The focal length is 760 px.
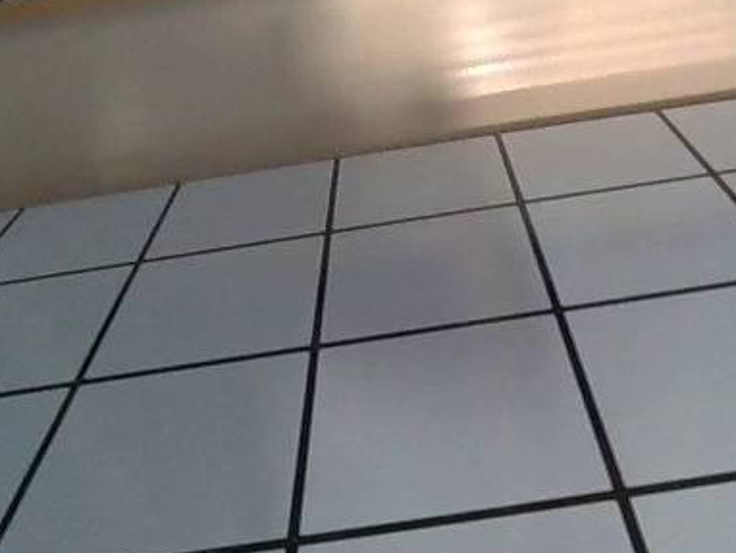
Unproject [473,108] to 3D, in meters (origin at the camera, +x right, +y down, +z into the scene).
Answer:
(0.070, -0.110, 0.506)

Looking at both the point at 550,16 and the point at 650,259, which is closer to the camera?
the point at 650,259

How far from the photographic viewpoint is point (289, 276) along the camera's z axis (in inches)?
14.50

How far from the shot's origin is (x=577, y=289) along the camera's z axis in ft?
1.027

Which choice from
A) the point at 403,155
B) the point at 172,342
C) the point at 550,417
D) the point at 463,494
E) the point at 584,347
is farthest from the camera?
the point at 403,155

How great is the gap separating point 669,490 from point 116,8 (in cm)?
42.4

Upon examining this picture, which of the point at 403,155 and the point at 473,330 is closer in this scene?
the point at 473,330

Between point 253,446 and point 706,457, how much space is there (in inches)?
5.98

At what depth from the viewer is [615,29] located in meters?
0.480

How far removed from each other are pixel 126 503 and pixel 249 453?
0.043 metres

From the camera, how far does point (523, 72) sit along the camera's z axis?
494mm

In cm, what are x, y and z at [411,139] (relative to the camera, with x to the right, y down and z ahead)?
(3.0, -9.0, 51.6)

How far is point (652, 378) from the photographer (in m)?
0.257

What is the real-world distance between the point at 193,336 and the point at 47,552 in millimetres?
115

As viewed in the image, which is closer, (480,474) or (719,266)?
(480,474)

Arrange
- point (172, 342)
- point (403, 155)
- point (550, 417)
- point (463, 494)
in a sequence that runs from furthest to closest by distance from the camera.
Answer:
point (403, 155) → point (172, 342) → point (550, 417) → point (463, 494)

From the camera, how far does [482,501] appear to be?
8.89 inches

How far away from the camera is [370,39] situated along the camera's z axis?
0.488m

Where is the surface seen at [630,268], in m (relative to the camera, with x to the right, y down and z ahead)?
(0.113, -0.004, 0.318)

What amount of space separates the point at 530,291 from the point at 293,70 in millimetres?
253

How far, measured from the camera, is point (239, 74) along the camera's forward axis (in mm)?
501

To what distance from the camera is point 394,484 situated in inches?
9.41

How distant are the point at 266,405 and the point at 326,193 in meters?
0.182
